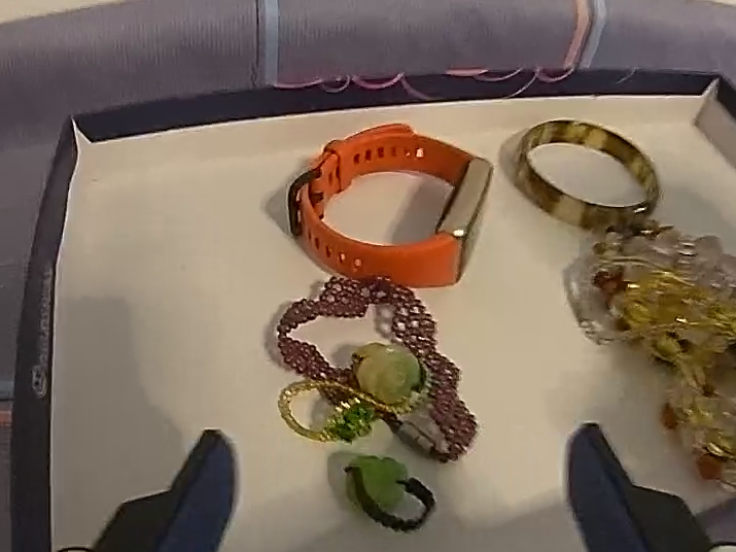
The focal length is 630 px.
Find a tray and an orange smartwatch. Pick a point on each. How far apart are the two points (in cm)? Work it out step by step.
Tray: at (167, 261), depth: about 19.7 cm
Orange smartwatch: at (435, 261), depth: about 18.9 cm
Offset across the image: about 8.6 cm
Depth offset = 19.7 - 18.9 = 0.8 cm
Straight-line distance = sqrt(offset across the image^2 + depth offset^2) = sqrt(8.6^2 + 0.8^2) = 8.6 cm
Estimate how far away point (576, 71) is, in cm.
25.6
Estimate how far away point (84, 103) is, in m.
0.258
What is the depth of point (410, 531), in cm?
14.7
